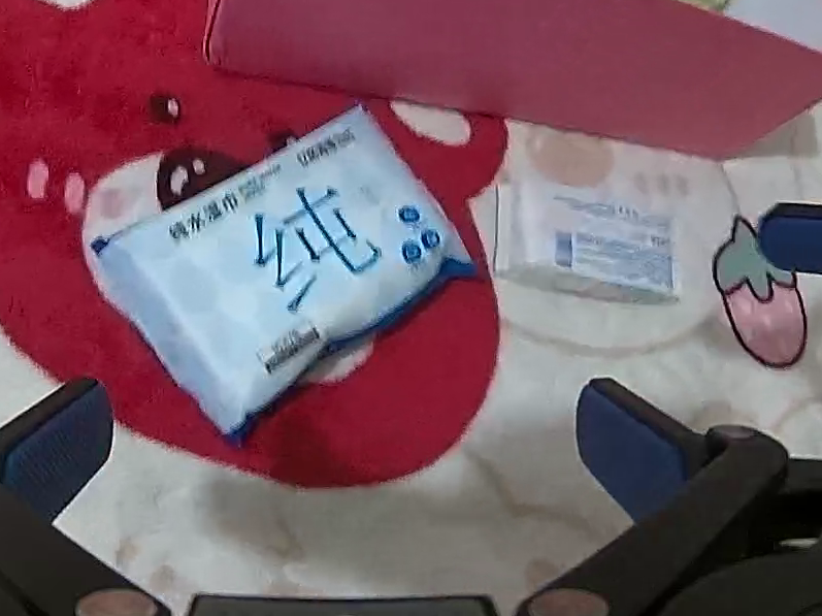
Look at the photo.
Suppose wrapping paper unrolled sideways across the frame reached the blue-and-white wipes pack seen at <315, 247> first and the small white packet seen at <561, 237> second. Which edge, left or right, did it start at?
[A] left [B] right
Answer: [A]
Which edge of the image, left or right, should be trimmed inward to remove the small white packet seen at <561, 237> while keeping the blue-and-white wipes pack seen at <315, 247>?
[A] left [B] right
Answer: [B]
